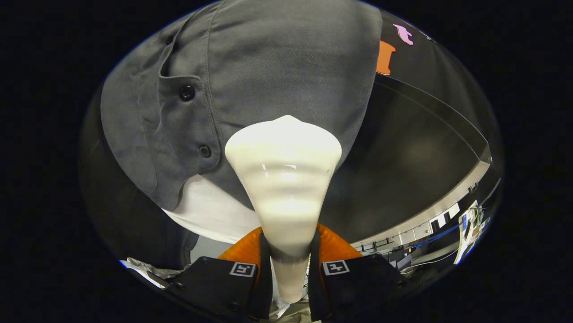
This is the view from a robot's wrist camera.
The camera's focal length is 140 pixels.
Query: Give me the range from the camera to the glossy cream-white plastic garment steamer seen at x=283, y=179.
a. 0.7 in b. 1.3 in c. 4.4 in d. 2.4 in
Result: c. 4.4 in
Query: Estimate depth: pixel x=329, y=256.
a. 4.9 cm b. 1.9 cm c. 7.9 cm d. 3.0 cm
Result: c. 7.9 cm
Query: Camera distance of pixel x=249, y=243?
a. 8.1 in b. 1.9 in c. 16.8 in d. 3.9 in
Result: d. 3.9 in
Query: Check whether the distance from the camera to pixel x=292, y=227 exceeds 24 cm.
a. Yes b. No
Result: b. No
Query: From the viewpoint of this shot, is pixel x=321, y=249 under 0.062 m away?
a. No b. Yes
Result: a. No
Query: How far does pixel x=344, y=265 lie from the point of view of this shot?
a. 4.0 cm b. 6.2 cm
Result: b. 6.2 cm
